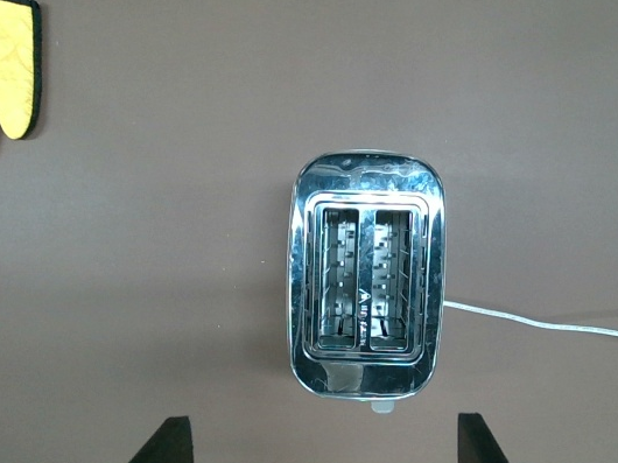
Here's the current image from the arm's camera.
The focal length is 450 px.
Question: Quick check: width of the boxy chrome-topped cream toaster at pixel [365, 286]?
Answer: The breadth of the boxy chrome-topped cream toaster at pixel [365, 286] is about 0.153 m.

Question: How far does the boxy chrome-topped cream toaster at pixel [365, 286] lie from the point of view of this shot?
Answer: The depth of the boxy chrome-topped cream toaster at pixel [365, 286] is 0.444 m.

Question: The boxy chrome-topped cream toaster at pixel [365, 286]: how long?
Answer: End to end, the boxy chrome-topped cream toaster at pixel [365, 286] spans about 0.245 m.

